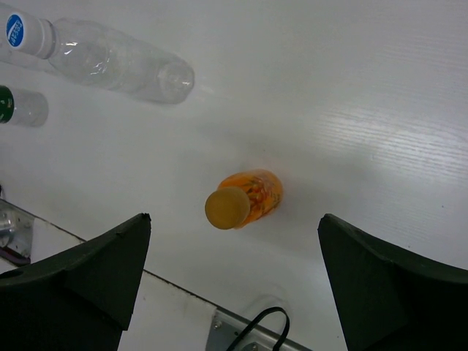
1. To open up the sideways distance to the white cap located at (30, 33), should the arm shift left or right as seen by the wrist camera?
right
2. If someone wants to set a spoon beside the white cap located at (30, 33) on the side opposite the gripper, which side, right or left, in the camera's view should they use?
left
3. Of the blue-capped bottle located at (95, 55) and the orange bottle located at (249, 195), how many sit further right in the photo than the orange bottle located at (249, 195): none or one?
none
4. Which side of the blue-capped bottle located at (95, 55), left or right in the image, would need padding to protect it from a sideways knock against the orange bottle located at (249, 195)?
right
